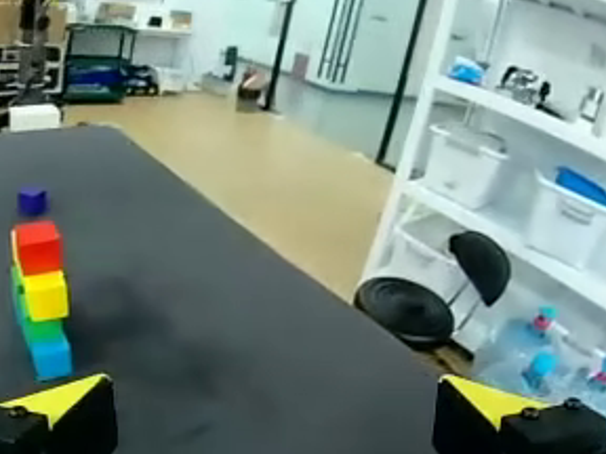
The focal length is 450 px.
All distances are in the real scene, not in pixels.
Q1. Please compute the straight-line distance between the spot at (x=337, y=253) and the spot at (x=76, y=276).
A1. 1.83 meters

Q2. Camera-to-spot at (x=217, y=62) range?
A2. 4.88 meters

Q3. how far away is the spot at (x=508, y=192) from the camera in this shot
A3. 1.66 meters

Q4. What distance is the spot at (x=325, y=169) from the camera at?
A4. 3.32 meters

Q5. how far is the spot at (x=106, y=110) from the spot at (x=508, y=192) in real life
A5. 3.31 meters

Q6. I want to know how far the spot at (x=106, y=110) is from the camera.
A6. 3.57 meters

